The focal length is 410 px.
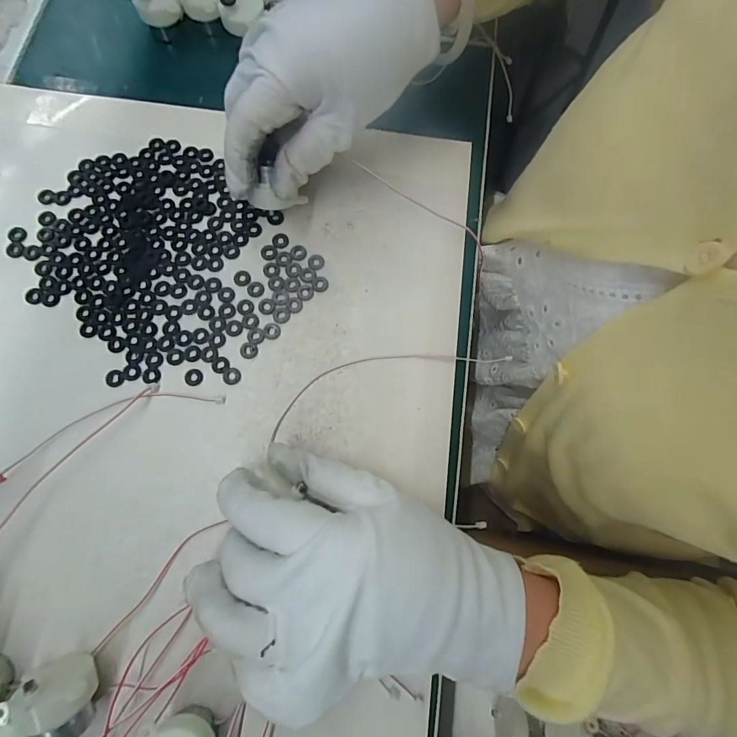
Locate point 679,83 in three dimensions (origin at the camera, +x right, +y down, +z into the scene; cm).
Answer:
(12.1, -11.1, 16.2)

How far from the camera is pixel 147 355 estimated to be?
0.253 meters

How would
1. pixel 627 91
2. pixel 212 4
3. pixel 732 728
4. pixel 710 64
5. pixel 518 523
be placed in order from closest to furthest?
pixel 710 64 → pixel 627 91 → pixel 732 728 → pixel 212 4 → pixel 518 523

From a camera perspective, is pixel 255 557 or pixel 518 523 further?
pixel 518 523

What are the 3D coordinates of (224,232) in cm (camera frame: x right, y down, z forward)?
(-9.5, -9.0, 27.5)

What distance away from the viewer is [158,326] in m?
0.258

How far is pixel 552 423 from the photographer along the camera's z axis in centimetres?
24.1

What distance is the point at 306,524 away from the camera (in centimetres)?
18.4

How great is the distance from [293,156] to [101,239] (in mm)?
139

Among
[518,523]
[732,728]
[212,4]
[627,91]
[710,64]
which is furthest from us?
[518,523]

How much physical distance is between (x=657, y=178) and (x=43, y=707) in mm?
344

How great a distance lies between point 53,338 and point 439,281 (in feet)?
0.796

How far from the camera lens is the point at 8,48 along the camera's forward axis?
0.304m

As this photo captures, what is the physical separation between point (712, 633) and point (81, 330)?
1.327 ft

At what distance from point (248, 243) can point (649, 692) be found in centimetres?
33.4

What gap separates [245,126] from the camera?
0.731 feet

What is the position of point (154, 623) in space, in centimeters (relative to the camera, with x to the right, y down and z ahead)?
(-11.0, 13.1, 21.3)

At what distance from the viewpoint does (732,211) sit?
5.95 inches

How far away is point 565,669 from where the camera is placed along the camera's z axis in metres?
0.184

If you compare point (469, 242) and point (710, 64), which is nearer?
point (710, 64)

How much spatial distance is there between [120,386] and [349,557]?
0.171 metres

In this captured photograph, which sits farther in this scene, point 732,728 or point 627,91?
point 732,728

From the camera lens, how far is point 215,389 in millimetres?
250
